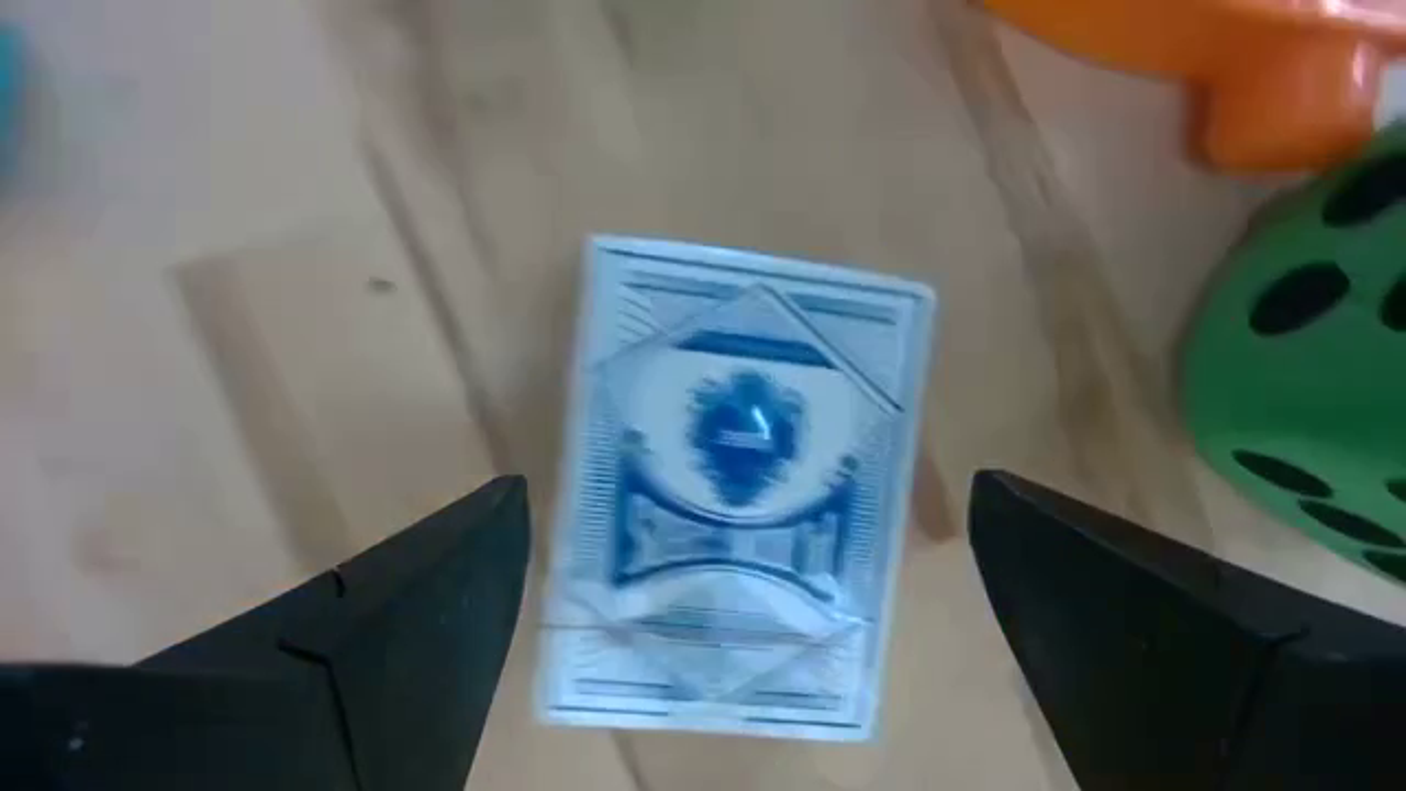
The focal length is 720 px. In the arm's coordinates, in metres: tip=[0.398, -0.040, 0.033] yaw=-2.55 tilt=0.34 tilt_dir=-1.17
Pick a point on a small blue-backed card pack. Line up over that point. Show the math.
Small blue-backed card pack: pixel (737, 517)
Going straight down, the gripper lands at: (750, 491)
Offset right in the picture ≈ -0.003 m
Offset up in the picture ≈ -0.004 m
Picture right, in the arm's axes = (cos(yaw), sin(yaw)) = (cos(-2.55), sin(-2.55)) = (-0.830, -0.558)
Picture up, in the arm's axes = (-sin(yaw), cos(yaw)) = (0.558, -0.830)
Move = offset right × picture right + offset up × picture up = -0.003 × (-0.830, -0.558) + (-0.004) × (0.558, -0.830) = (0.000, 0.005) m
New position = tip + move = (0.398, -0.040) + (0.000, 0.005) = (0.398, -0.035) m
Distance to move = √(0.000² + 0.005²) = 0.005 m
Lined up before the move (within 0.02 m)? 0.005 < 0.02, so yes
